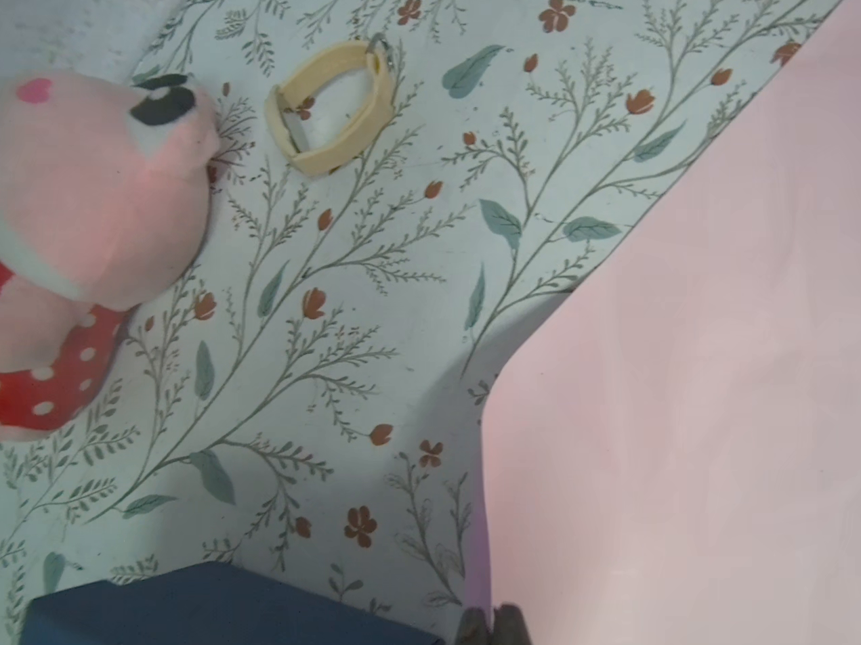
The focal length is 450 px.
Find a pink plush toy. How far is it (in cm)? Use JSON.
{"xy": [90, 153], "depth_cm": 19.2}
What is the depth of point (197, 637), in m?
0.157
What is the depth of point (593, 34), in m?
0.203
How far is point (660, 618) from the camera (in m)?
0.157
